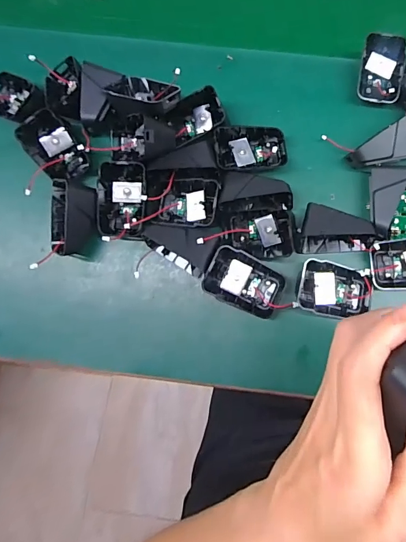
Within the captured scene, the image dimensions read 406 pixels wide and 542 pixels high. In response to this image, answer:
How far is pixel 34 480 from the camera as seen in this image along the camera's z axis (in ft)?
4.010

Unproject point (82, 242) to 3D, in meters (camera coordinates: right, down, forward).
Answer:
(-0.108, -0.034, 0.401)

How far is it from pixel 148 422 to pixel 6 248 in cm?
84.6

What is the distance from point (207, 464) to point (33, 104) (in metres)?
0.488

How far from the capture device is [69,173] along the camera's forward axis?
42.3cm

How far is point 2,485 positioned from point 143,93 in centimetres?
113.6

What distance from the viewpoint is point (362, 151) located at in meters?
0.331

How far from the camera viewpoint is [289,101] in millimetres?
390

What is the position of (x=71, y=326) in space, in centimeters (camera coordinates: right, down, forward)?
(-11.4, 4.1, 41.1)

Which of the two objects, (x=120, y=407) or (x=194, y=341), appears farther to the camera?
(x=120, y=407)

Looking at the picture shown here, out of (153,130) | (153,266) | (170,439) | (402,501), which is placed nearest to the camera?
(402,501)

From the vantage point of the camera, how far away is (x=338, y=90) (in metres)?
0.376

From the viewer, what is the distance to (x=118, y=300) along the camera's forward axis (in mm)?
400

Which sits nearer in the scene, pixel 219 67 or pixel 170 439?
pixel 219 67

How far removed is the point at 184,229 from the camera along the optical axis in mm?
361

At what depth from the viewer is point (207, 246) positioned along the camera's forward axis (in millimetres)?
356

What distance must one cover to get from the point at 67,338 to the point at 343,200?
289mm

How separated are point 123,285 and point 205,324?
87 mm

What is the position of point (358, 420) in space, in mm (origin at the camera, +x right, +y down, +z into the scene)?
(66, 60, 168)

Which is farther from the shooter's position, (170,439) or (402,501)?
(170,439)

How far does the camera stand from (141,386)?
1.184 metres

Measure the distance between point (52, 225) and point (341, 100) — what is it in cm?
32.2

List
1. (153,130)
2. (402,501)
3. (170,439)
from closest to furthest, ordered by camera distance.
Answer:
(402,501), (153,130), (170,439)
